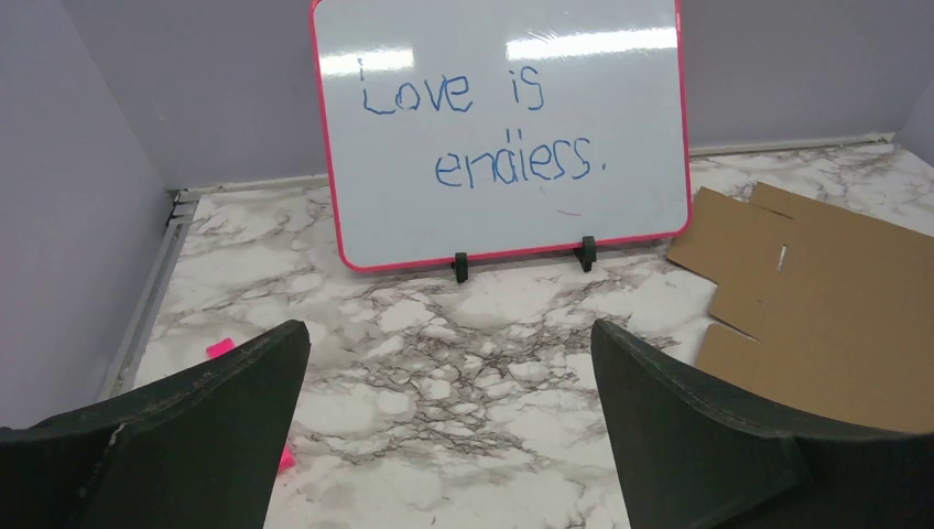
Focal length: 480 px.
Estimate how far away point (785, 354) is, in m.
0.493
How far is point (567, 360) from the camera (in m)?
0.482
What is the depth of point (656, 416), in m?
0.098
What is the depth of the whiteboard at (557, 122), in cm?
55.1
